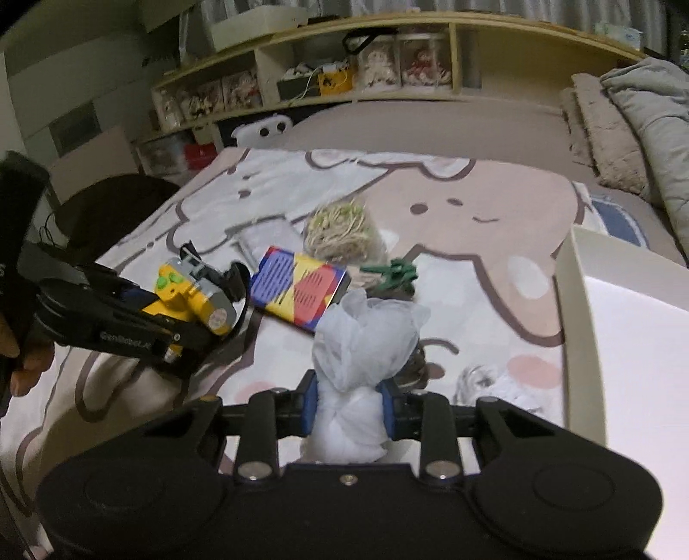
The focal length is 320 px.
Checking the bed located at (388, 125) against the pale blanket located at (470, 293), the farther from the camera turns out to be the bed.
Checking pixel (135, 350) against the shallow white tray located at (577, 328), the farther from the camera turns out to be the shallow white tray located at (577, 328).
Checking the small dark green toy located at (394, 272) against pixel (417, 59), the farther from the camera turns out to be pixel (417, 59).
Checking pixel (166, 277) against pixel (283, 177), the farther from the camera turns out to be pixel (283, 177).
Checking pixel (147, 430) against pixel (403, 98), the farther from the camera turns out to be pixel (403, 98).
